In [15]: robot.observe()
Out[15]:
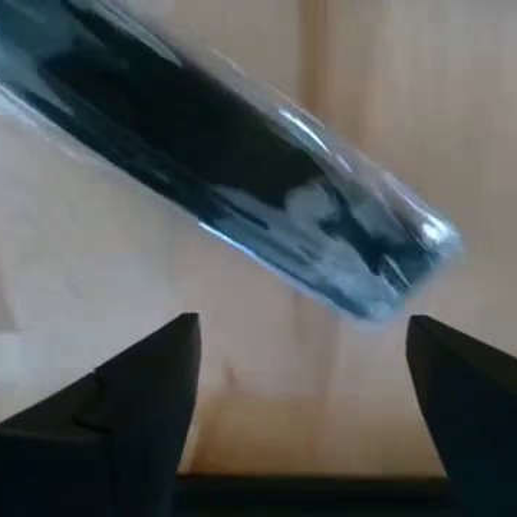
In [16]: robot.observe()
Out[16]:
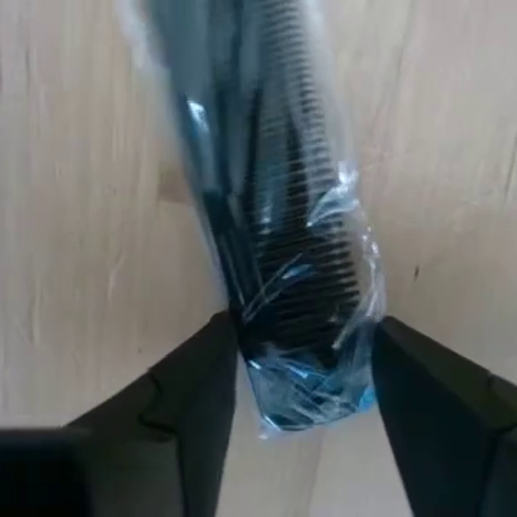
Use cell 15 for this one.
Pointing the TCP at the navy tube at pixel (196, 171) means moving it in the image up.
